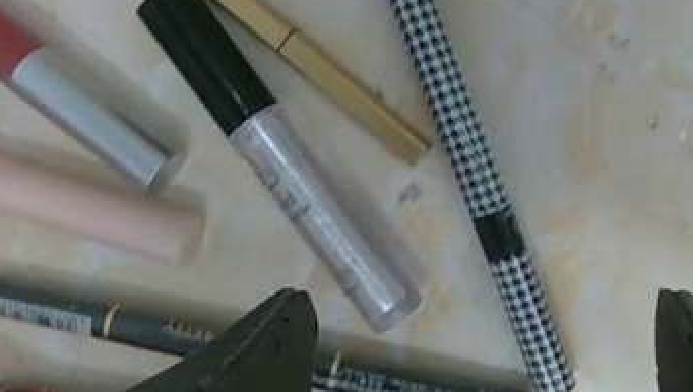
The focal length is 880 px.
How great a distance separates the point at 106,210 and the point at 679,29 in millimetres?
139

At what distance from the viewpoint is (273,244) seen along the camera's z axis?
218 millimetres

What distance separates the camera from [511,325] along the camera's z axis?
0.675ft

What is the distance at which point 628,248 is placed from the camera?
194 millimetres

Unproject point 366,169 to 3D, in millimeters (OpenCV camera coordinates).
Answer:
(5, -6, 208)

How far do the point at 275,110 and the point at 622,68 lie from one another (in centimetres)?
7.8

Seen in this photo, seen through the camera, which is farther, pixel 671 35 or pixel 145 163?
pixel 145 163

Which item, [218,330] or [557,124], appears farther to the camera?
[218,330]

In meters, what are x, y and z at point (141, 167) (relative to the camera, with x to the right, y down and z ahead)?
(-0.046, -0.006, 0.210)

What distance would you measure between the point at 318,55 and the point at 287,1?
0.015m

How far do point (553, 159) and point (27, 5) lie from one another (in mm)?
130

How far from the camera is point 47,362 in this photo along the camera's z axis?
0.795 ft

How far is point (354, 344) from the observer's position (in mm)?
218

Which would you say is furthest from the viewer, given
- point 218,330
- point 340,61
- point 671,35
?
point 218,330

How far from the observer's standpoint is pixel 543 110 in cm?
19.3

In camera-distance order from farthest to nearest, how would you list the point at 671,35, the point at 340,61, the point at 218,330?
the point at 218,330
the point at 340,61
the point at 671,35

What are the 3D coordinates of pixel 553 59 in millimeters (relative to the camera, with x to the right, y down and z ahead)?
(46, -30, 190)

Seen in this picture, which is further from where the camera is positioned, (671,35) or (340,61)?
(340,61)

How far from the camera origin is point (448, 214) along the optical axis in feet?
0.671

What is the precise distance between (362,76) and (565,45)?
4.7cm

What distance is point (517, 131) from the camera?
0.642ft

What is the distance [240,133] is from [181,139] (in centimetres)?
2.4

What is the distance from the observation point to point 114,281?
9.14 inches
